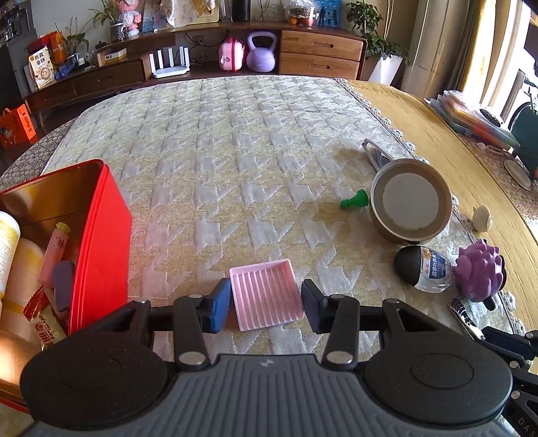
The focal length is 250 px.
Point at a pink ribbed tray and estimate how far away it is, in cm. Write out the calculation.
Location: (266, 294)
Edge pixels: (260, 263), (272, 326)
Apparent size = √((272 - 260)² + (326 - 263)²) = 64 px
True size ≈ 4.1 cm
Depth = focal length × true size / apparent size = 250 × 4.1 / 64 = 16.0 cm
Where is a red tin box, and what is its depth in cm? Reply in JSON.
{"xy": [98, 235], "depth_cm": 13.2}
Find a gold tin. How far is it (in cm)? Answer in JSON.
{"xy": [410, 202], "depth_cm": 19.0}
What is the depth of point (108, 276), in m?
0.14
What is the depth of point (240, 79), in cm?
41.9
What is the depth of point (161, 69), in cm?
134.5
